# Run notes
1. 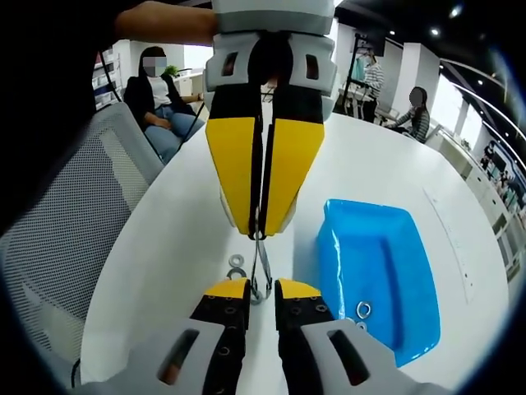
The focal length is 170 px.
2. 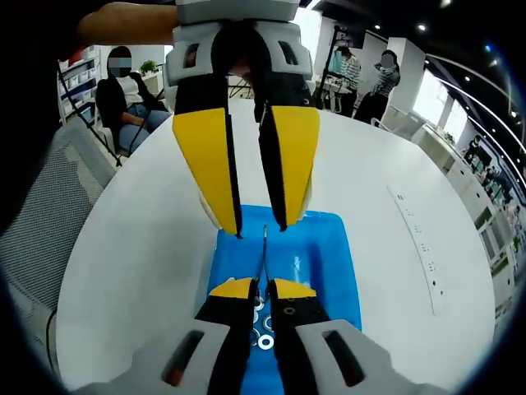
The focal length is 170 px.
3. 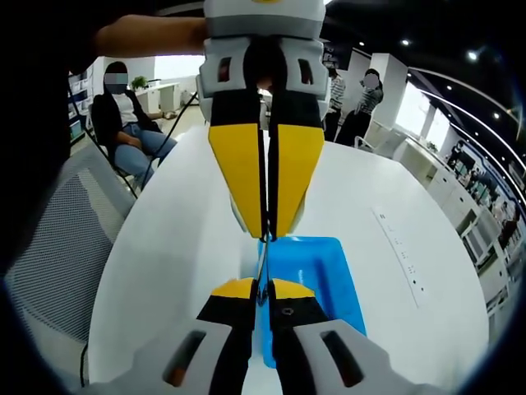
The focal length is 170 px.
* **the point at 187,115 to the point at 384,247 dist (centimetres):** 393.1
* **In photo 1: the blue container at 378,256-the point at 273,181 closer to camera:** point at 273,181
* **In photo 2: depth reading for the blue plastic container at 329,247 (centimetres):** 17.7
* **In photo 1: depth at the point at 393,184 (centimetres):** 28.9
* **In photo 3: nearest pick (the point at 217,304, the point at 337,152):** point at 217,304
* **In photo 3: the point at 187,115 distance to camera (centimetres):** 314.0
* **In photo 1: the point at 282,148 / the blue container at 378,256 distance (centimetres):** 19.4
